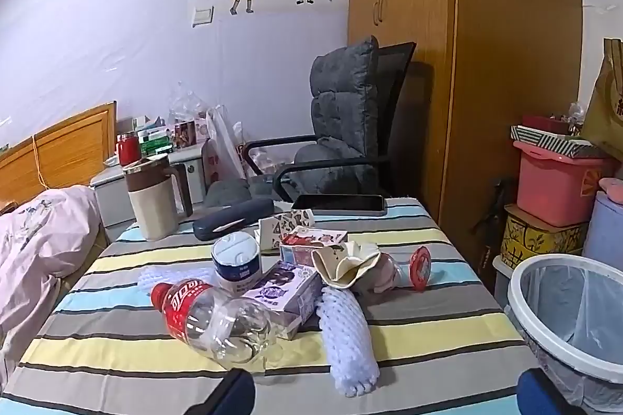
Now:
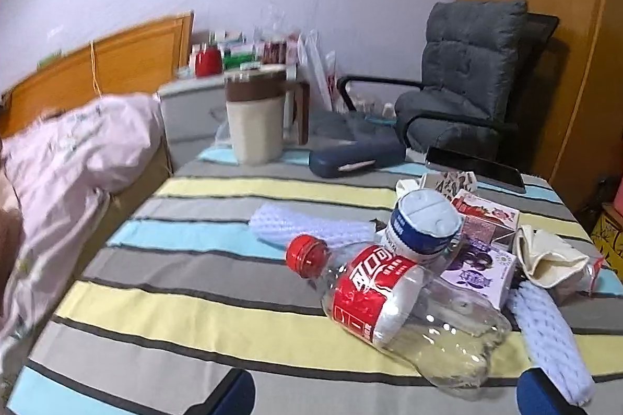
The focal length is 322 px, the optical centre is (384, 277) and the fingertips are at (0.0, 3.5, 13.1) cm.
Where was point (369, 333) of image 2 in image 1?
[186, 340]
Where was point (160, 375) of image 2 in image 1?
[78, 387]
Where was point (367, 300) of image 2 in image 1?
[179, 316]
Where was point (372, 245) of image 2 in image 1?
[191, 280]
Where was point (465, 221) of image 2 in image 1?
[292, 250]
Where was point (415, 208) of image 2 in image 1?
[224, 248]
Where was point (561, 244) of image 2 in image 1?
[372, 249]
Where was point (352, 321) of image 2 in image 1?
[177, 334]
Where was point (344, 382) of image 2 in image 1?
[181, 378]
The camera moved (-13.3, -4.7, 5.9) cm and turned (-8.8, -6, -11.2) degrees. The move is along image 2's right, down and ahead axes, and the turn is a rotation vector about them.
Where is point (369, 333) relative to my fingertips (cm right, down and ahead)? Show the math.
Match in image 1: (186, 340)
Lens distortion: too large to triangulate
Depth by eye: about 18.5 cm
Right of the camera = (x - centre x) * depth / focal length = (369 - 384) * 18.5 / 322 = -0.9 cm
Down from the camera = (y - centre y) * depth / focal length = (333 - 277) * 18.5 / 322 = 3.2 cm
Offset = (right, down, depth) - fingertips = (-0.9, 3.2, 18.5) - (0.0, 3.5, 13.1) = (-0.9, -0.3, 5.4) cm
Between the fingers? no
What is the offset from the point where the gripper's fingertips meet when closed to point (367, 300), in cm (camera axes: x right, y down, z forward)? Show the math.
Match in image 1: (179, 316)
Lens distortion: too large to triangulate
Depth by eye: about 18.0 cm
Right of the camera = (x - centre x) * depth / focal length = (367 - 384) * 18.0 / 322 = -1.0 cm
Down from the camera = (y - centre y) * depth / focal length = (300 - 277) * 18.0 / 322 = 1.3 cm
Offset = (right, down, depth) - fingertips = (-1.0, 1.3, 18.0) - (0.0, 3.5, 13.1) = (-1.0, -2.2, 4.9) cm
Between the fingers? no
